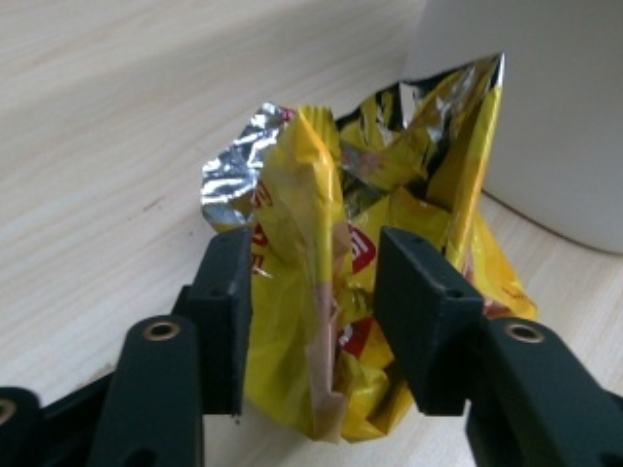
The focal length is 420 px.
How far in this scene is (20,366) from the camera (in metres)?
0.147

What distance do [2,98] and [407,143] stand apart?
23.0 cm

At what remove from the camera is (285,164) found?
0.090 m

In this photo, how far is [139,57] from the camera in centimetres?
27.0

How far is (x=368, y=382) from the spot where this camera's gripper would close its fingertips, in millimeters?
36

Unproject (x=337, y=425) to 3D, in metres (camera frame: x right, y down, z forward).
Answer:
(0.007, 0.052, 0.115)

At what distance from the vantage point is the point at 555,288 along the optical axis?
0.217m

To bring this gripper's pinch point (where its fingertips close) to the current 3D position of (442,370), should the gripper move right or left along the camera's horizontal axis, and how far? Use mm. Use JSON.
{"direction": "right", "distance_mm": 23}

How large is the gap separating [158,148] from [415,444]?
18.6 centimetres

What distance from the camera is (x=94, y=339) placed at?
158mm

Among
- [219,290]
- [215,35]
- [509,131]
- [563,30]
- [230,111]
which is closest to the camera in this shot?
[219,290]

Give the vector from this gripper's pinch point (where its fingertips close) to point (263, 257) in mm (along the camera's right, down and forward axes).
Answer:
(-14, -1, 3)

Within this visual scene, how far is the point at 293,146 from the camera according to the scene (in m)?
0.086

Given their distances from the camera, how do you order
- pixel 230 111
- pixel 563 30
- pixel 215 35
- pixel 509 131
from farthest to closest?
pixel 215 35 > pixel 230 111 > pixel 509 131 > pixel 563 30

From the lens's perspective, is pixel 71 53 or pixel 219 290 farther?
pixel 71 53

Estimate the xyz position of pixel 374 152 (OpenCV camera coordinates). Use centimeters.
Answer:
(2.1, -2.8, 14.8)

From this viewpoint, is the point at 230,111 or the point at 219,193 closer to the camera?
the point at 219,193

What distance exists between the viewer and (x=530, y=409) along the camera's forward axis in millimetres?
55

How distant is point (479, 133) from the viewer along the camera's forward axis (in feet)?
0.356

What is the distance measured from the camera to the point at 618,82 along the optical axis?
0.178m

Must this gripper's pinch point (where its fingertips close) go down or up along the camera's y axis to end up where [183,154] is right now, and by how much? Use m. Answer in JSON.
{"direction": "up", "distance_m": 0.050}

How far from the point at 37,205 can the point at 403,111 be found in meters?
0.169

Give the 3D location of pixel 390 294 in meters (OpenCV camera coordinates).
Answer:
(0.017, 0.014, 0.095)

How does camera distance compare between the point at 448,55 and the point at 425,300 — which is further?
the point at 448,55

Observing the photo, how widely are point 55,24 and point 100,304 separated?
8.88 inches

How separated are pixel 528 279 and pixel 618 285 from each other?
0.160 ft

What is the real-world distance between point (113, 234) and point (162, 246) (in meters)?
0.023
